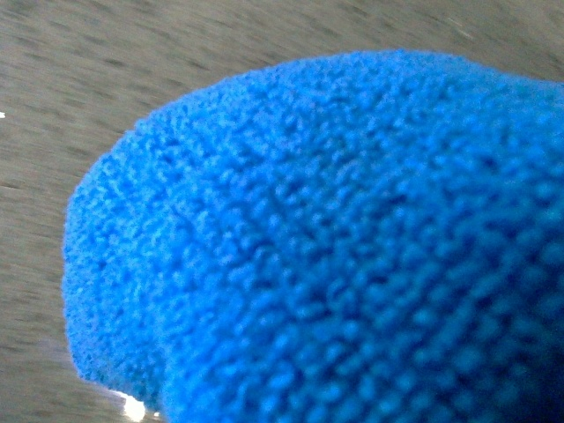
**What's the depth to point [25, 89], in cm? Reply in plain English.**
The z-distance from the camera to point [25, 89] is 10.4 centimetres.

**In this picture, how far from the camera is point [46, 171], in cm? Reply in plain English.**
From the lens, point [46, 171] is about 10.5 centimetres away.

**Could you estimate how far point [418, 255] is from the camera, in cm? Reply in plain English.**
In camera coordinates, point [418, 255] has a depth of 6.6 centimetres.

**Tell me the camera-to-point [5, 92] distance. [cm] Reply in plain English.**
In camera coordinates, point [5, 92] has a depth of 10.3 centimetres.

